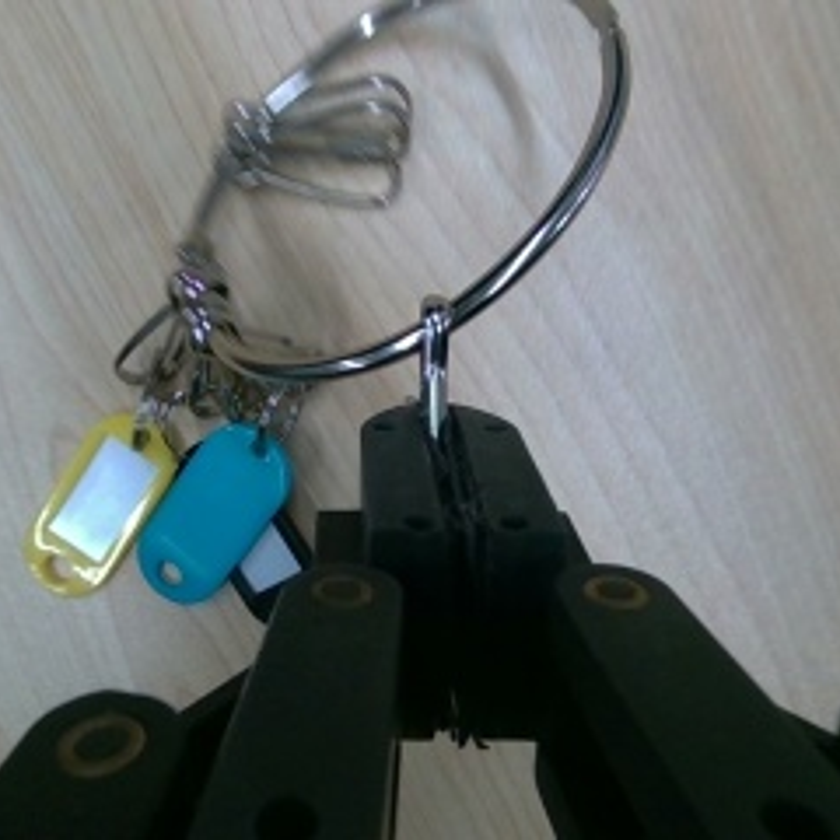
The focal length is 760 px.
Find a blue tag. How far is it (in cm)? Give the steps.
Pixel: (229, 491)
Edges: (158, 593), (269, 435)
Apparent size = sqrt((269 - 158)^2 + (593 - 435)^2) = 193 px
Real size: about 4.1 cm
Depth = focal length * real size / apparent size = 760 * 4.1 / 193 = 16.1 cm
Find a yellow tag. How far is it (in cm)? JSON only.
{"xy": [117, 474], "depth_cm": 16.9}
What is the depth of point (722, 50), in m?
0.154
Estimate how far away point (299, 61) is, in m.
0.160
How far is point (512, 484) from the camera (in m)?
0.090
